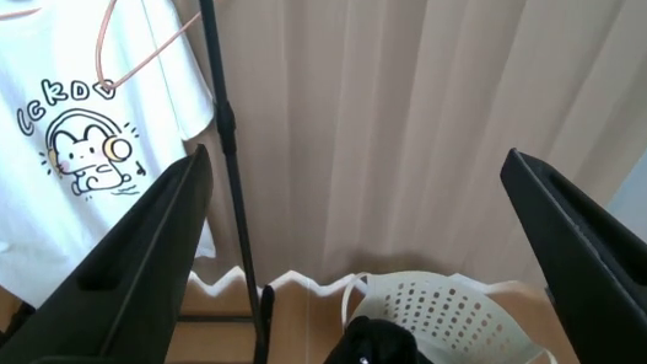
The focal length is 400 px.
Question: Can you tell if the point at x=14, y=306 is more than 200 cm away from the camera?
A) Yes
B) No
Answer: B

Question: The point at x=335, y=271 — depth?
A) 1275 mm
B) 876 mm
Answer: A

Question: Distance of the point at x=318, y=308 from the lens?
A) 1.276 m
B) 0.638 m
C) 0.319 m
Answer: A

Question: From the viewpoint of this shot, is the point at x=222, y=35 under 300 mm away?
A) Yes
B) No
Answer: B

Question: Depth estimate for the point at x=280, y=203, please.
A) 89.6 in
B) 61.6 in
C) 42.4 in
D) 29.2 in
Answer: C

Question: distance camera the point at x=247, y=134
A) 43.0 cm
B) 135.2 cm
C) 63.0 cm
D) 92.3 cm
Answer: D

